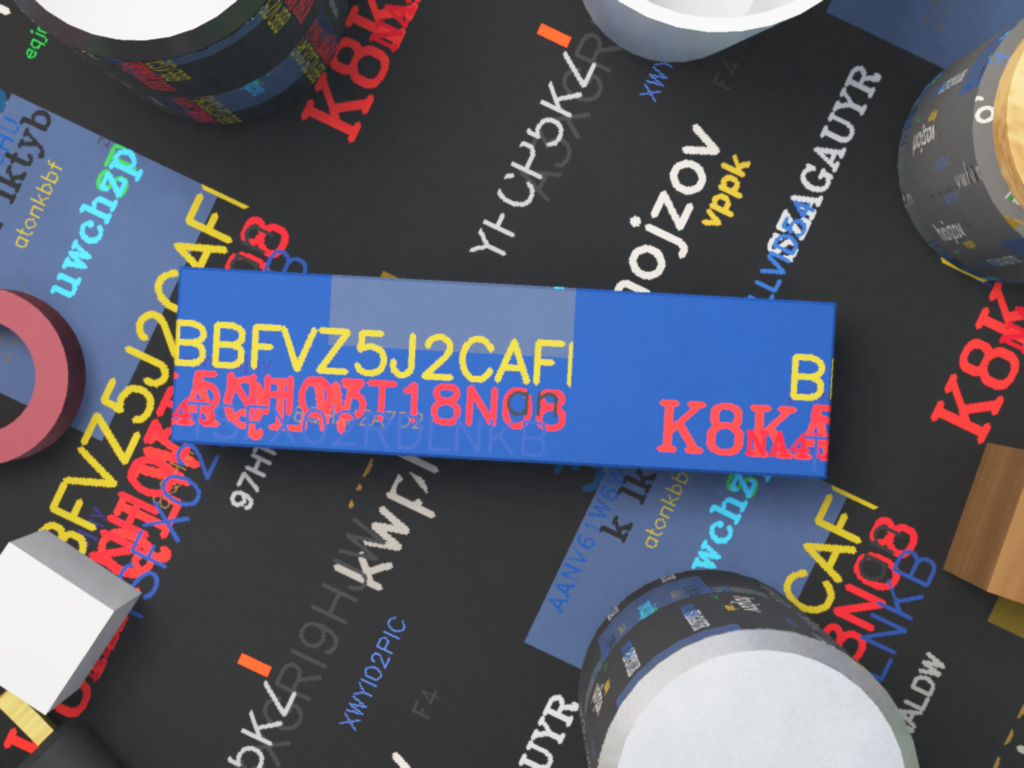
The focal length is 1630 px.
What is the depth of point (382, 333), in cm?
43.7
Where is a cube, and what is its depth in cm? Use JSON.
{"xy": [55, 617], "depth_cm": 44.3}
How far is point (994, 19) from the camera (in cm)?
47.4
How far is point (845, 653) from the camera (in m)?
0.372
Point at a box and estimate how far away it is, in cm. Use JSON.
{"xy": [503, 372], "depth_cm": 43.7}
